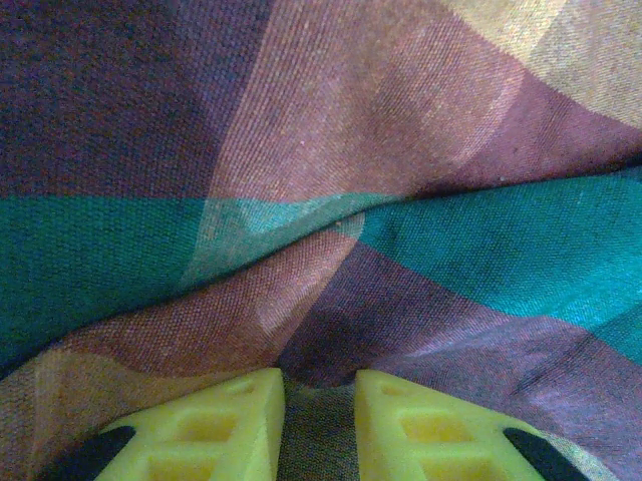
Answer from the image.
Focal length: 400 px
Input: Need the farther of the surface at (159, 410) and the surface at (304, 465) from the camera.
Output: That's the surface at (304, 465).
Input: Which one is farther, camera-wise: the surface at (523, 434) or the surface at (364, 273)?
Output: the surface at (364, 273)
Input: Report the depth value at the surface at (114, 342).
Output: Roughly 6.7cm from the viewpoint.
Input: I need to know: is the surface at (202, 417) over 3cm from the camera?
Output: yes
